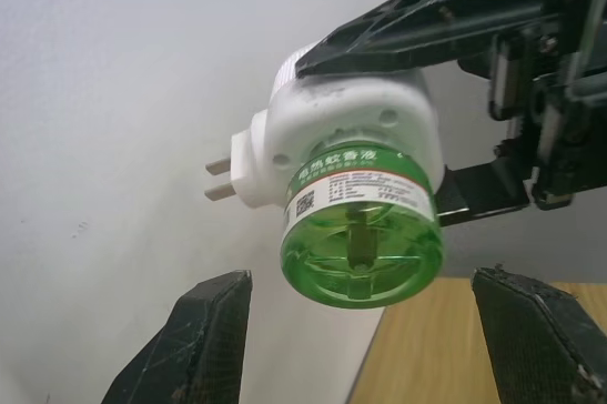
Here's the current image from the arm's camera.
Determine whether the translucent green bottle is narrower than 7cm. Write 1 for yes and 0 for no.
1
